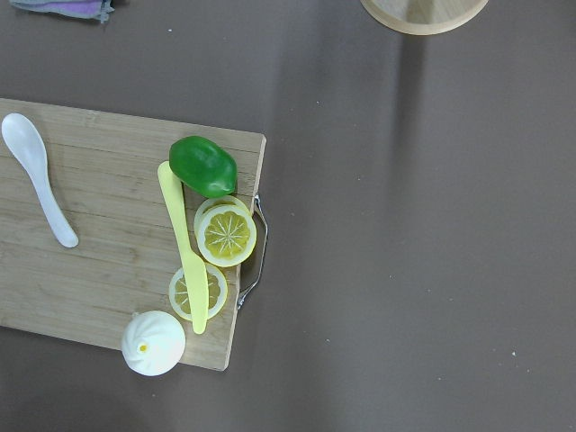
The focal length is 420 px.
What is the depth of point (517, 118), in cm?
41.2
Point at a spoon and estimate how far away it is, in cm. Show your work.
Location: (21, 135)
Edge pixels: (10, 114), (78, 243)
Size in the image = √((78 − 10)² + (243 − 114)²) = 146 px
Physical size ≈ 14.9 cm
Distance from the camera = focal length × physical size / size in the image = 420 × 14.9 / 146 = 42.9 cm
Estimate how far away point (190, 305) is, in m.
0.40
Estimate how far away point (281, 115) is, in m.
0.43
